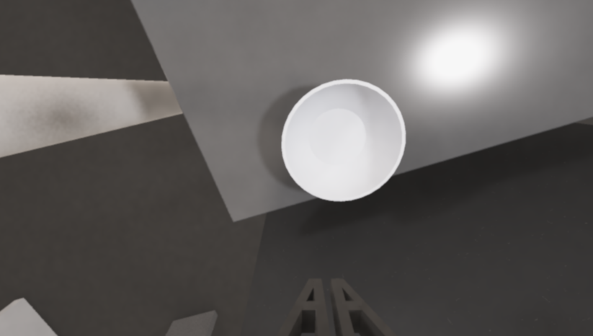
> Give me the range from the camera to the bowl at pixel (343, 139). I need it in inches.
10 in.
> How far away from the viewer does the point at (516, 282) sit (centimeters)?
22 cm.
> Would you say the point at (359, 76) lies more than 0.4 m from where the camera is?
No.
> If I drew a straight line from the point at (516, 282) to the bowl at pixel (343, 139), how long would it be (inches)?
8 in.
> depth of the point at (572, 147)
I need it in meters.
0.38 m.
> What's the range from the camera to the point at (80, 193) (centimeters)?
98 cm.
